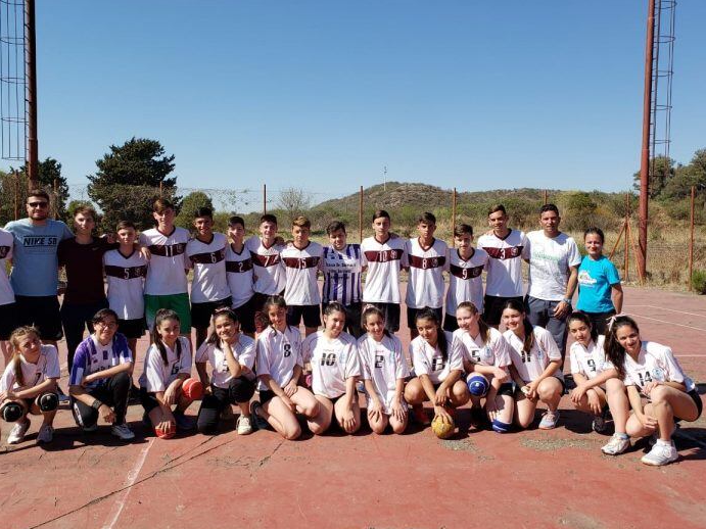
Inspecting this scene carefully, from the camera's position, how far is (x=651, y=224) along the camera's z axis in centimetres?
2980

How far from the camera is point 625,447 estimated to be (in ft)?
14.1

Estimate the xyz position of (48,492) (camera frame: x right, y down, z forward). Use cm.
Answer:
(-190, 143, 362)

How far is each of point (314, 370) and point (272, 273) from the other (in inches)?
52.3

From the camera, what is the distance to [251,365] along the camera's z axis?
4.79 meters

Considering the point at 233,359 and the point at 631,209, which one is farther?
the point at 631,209

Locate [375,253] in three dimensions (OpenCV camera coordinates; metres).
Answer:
(0.22, -0.11, 5.79)

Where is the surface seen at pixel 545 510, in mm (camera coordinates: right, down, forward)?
(1118, 1431, 3447)

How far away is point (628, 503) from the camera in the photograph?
11.6 feet

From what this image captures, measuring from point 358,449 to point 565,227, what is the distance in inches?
1076

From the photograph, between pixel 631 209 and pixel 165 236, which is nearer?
pixel 165 236

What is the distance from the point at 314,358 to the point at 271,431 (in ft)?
2.24

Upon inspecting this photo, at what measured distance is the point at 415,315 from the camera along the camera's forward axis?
5806 mm

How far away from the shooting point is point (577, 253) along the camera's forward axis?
565cm

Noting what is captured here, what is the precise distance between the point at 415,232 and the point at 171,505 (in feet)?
87.4

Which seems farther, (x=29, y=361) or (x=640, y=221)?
(x=640, y=221)

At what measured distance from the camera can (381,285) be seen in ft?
18.9

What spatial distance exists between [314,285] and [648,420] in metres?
3.11

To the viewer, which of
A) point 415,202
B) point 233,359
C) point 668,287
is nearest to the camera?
point 233,359

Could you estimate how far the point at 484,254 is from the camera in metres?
5.74

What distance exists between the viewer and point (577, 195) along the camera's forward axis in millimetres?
37659

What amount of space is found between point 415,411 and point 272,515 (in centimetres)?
188

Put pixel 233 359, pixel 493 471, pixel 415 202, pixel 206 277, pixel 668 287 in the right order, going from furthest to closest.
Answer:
1. pixel 415 202
2. pixel 668 287
3. pixel 206 277
4. pixel 233 359
5. pixel 493 471
